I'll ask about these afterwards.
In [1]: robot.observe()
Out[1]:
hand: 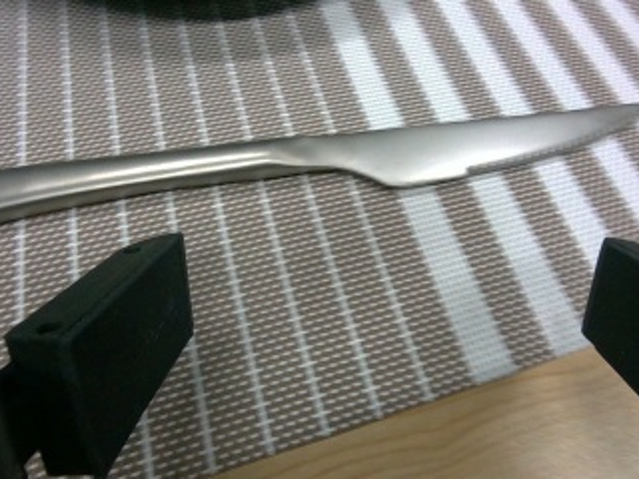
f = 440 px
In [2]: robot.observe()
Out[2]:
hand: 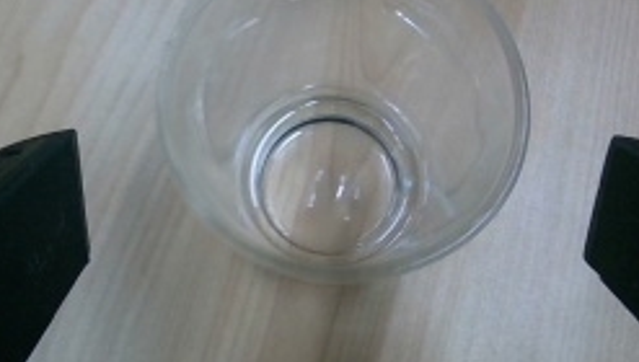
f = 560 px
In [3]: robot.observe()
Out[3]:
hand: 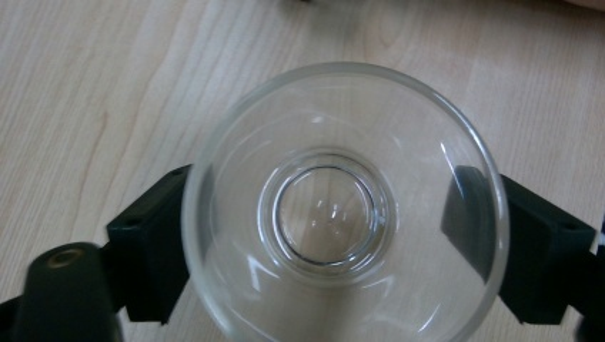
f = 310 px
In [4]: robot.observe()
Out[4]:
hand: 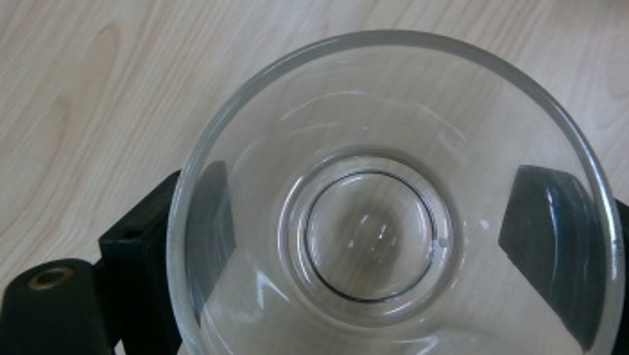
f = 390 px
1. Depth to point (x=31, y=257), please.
Around 184mm.
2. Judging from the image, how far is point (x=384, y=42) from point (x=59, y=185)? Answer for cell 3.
Around 184mm.
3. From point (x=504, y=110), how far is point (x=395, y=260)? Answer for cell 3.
Around 96mm.
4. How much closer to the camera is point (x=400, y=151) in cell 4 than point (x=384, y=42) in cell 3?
36mm.
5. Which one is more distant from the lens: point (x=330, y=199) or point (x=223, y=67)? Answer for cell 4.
Point (x=223, y=67).
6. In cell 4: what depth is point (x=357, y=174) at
Around 130mm.
